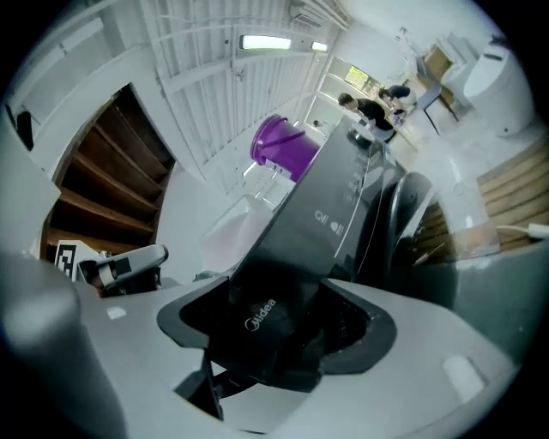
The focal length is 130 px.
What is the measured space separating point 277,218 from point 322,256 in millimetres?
68

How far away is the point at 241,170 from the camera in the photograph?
3.951m

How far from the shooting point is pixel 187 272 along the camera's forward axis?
128.0 centimetres

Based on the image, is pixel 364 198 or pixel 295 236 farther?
pixel 364 198

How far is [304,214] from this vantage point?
0.153 m

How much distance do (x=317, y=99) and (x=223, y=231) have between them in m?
6.167

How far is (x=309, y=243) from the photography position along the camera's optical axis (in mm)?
141

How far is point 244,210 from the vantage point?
237 mm

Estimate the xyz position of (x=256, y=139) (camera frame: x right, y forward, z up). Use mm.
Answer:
(-44, 312, 204)

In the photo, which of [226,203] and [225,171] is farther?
[225,171]

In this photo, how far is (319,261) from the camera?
0.135 meters

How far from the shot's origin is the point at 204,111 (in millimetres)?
1482

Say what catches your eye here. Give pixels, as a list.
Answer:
- drawer (257, 319)

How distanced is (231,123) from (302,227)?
2.861 meters

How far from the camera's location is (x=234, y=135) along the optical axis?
8.305 ft

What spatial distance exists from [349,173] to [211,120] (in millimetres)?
2426

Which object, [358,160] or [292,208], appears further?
[358,160]

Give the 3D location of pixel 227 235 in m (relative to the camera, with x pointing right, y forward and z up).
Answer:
(-0.075, 0.204, -0.031)
